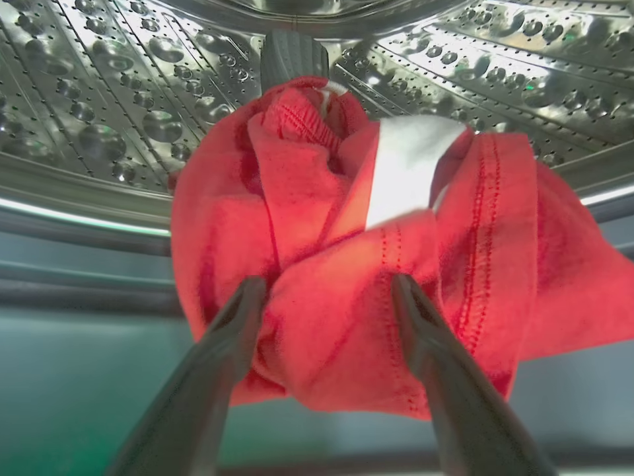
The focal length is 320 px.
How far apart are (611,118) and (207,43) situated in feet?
1.071

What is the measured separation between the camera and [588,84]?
0.745 feet

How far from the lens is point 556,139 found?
0.241 metres

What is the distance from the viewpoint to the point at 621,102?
20.9 cm

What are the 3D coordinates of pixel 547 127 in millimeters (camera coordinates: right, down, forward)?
(181, -86, 246)

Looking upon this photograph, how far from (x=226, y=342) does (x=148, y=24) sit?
0.311 m

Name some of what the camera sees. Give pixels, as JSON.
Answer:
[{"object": "red garment", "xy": [314, 318]}]

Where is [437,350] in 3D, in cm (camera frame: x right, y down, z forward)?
(2.9, 2.7, 7.4)

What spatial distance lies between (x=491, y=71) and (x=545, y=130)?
0.075 metres

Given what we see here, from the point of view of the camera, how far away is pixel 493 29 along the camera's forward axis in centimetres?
28.3

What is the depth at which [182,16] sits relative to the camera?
0.296 meters

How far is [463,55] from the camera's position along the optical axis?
11.55 inches

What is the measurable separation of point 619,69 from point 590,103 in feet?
0.086

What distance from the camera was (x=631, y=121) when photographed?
20.3 cm

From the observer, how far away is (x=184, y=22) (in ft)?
0.967
